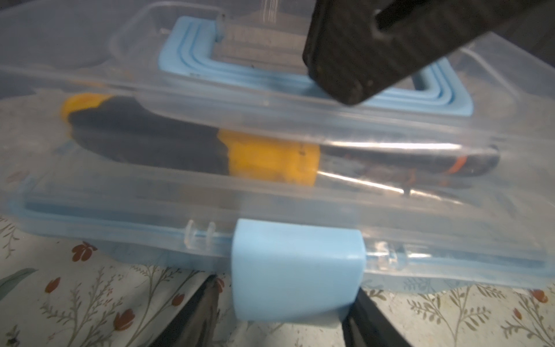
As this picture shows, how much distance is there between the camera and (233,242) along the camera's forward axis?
68mm

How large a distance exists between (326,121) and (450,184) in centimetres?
4.9

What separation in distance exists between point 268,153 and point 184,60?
4.5 centimetres

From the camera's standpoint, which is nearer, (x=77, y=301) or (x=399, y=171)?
(x=399, y=171)

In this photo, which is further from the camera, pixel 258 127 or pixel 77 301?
pixel 77 301

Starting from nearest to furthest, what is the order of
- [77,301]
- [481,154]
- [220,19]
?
[481,154] < [220,19] < [77,301]

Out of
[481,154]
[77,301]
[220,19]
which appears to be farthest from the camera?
[77,301]

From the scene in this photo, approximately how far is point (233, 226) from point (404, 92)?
0.080 meters

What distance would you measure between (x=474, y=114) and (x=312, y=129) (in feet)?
0.187

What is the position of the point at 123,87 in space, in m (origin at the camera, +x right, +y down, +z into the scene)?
(-0.049, -0.026, 0.062)

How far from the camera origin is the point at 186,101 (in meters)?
0.065

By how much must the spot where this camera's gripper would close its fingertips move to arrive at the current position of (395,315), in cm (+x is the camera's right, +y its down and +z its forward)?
(8.5, 4.4, 4.5)

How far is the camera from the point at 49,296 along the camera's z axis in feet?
0.414

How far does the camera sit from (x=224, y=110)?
6.6 centimetres

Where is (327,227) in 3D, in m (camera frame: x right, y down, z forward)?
(0.019, 0.019, 0.074)

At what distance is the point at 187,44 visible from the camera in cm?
7.8

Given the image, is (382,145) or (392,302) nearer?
(382,145)

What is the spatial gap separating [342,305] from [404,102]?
75 mm

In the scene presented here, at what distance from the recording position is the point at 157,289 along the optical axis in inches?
5.27

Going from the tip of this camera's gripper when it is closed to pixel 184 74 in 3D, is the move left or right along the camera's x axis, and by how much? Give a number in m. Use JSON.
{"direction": "left", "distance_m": 0.032}

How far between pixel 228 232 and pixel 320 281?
0.039 metres

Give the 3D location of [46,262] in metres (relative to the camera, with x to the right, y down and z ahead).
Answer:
(-0.163, 0.058, 0.137)

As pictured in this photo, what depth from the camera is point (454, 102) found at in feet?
0.230

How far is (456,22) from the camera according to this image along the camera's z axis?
0.041m

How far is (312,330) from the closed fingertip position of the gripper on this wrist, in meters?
0.062

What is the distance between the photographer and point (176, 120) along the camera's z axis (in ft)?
0.218

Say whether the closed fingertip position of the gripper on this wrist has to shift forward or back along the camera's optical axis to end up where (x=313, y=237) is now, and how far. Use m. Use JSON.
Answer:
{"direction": "back", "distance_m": 0.024}
